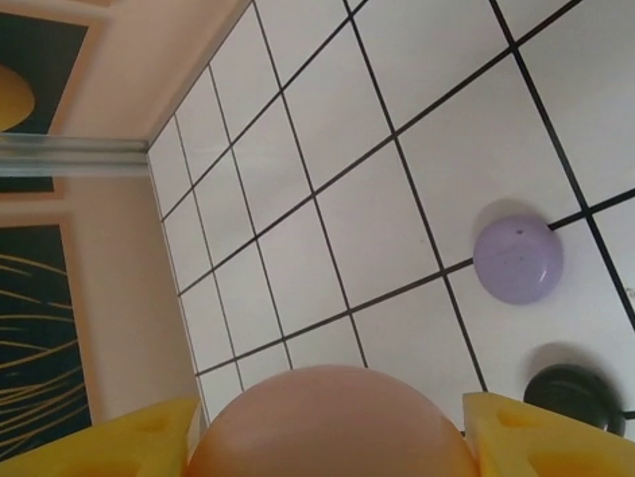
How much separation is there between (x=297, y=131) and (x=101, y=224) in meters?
0.387

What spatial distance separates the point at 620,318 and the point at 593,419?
5.1 centimetres

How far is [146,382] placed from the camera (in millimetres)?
673

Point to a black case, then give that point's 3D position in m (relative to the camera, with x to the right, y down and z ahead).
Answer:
(575, 395), at (0.128, 0.078, 0.265)

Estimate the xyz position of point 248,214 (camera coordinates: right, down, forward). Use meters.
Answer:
(-0.067, -0.023, 0.523)

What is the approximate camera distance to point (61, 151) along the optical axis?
697 millimetres

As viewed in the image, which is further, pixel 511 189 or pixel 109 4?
pixel 109 4

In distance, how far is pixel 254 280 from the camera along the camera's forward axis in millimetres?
525

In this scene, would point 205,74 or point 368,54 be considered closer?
point 368,54

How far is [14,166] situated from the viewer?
665mm

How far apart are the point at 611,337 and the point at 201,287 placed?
1.479 feet

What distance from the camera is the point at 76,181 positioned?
2.353ft

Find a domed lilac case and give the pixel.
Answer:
(517, 260)

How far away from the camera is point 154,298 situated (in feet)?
2.352

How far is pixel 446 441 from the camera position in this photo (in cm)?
8.2

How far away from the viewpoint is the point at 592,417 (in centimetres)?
25.8

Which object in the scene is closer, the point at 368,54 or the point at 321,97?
the point at 368,54

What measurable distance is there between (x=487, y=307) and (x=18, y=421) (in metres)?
0.532

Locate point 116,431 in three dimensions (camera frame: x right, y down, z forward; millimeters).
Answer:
(-29, 28, 77)
